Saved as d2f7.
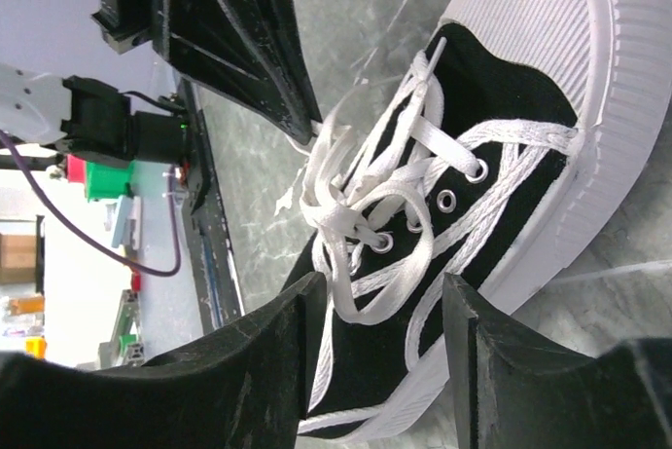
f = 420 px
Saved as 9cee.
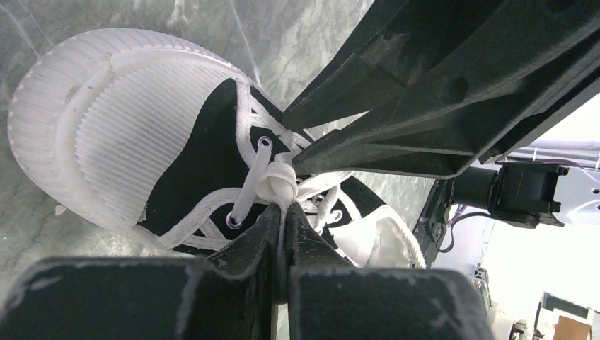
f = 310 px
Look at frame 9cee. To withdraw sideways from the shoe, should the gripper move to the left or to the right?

Right.

